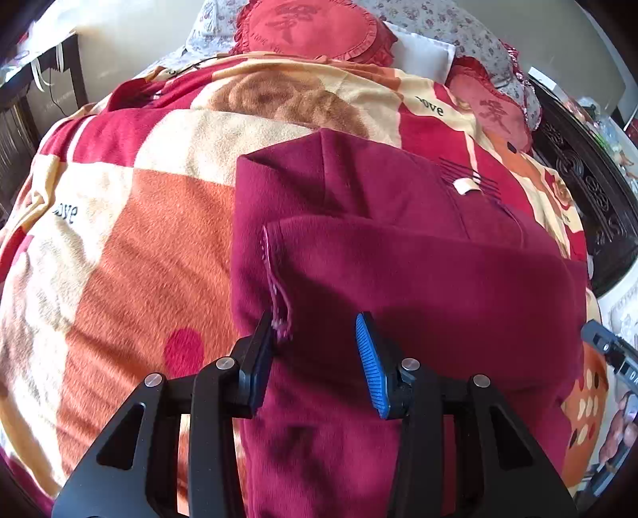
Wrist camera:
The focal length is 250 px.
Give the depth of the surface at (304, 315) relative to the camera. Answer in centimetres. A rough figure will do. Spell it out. twelve centimetres
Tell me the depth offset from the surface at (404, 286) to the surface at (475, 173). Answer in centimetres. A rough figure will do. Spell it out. sixteen centimetres
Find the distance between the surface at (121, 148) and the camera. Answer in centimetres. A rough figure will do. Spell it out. fifteen centimetres
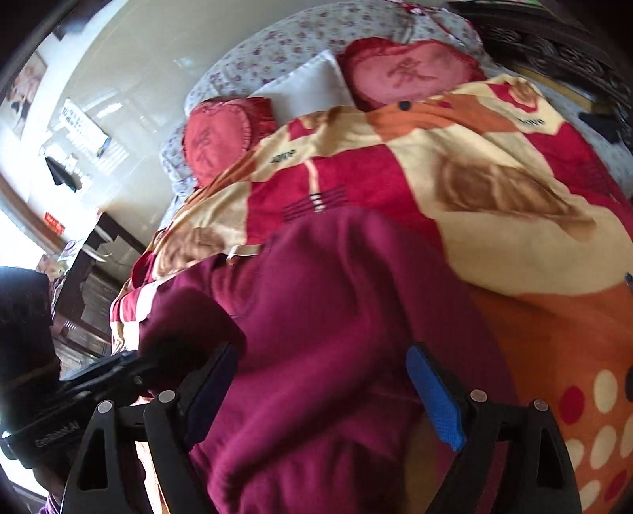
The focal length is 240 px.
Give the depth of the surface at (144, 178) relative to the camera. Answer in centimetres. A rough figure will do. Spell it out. one hundred fourteen centimetres
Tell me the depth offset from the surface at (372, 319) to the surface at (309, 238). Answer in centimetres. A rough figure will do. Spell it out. seven centimetres
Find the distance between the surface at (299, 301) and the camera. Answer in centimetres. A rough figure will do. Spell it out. nineteen centimetres
